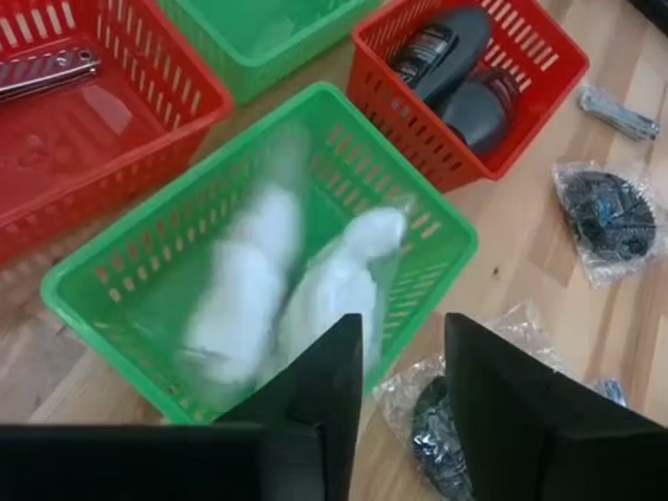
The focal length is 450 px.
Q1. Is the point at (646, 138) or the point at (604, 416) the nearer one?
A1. The point at (604, 416).

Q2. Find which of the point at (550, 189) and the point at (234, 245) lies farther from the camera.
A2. The point at (550, 189).

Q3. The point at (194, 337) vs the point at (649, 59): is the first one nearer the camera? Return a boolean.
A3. True

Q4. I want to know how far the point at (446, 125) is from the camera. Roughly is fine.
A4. 0.24 meters.

